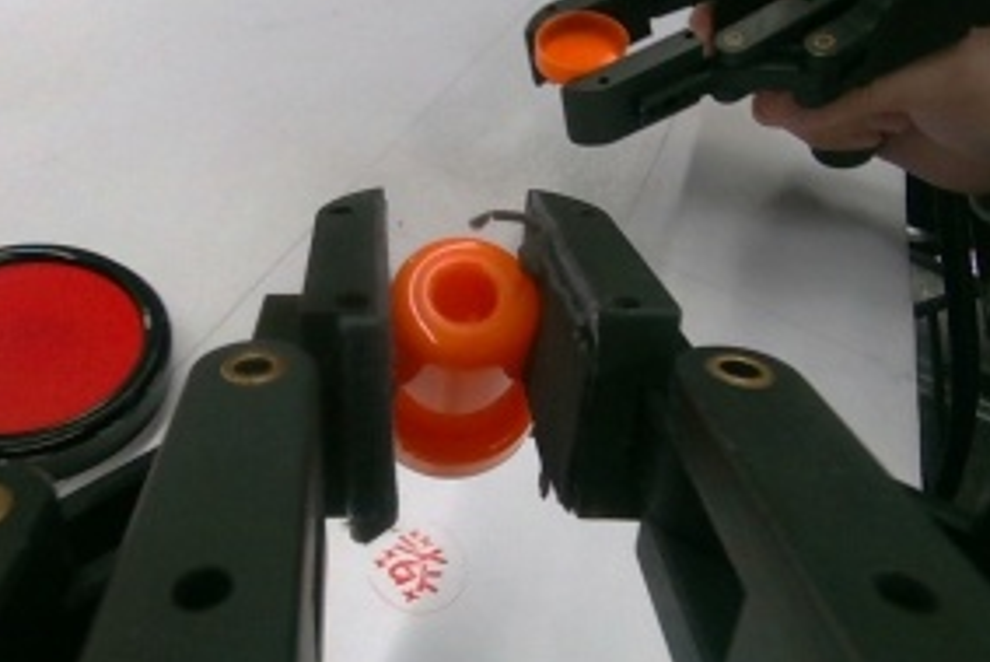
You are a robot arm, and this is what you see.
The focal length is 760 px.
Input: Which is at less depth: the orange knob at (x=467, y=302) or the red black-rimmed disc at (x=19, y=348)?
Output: Looks like the orange knob.
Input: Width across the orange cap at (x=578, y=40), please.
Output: Best guess: 2.7 cm.
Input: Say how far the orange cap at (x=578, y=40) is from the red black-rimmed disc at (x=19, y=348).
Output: The distance is about 17.8 cm.
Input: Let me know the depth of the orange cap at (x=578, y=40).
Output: Somewhere near 22.7 cm.
